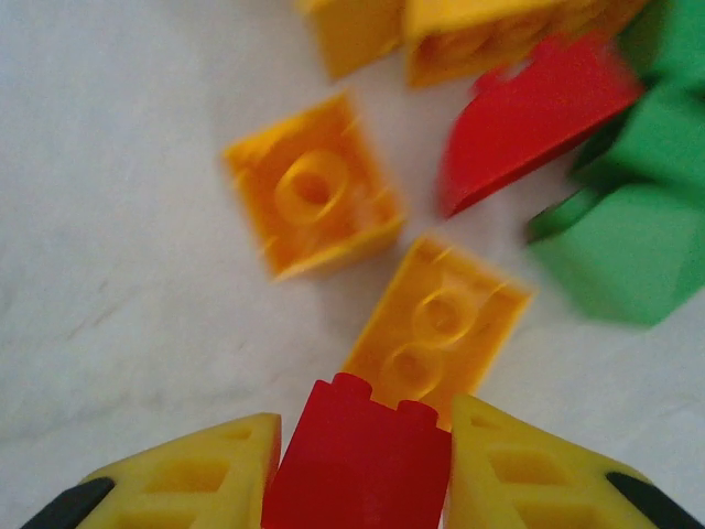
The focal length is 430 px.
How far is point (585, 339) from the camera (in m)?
0.13
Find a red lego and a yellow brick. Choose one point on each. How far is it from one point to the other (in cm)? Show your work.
Red lego: pixel (366, 465), depth: about 7.8 cm
Yellow brick: pixel (324, 209), depth: about 9.4 cm
Difference across the image: about 4.9 cm
Depth difference = 9.4 - 7.8 = 1.6 cm
Distance = sqrt(difference across the image^2 + depth difference^2) = sqrt(4.9^2 + 1.6^2) = 5.2 cm
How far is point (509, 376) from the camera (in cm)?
12.7
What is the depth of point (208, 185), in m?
0.14
